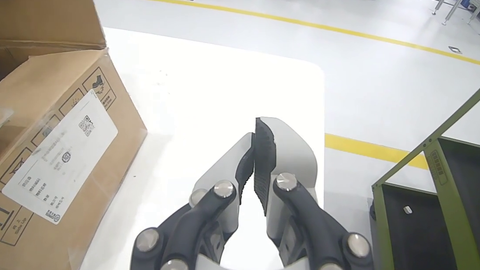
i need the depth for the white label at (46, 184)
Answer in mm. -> 201 millimetres
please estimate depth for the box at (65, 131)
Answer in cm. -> 21.8 centimetres
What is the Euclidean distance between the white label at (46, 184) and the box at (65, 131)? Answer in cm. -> 5.6 centimetres
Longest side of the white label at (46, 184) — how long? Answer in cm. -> 13.2 centimetres
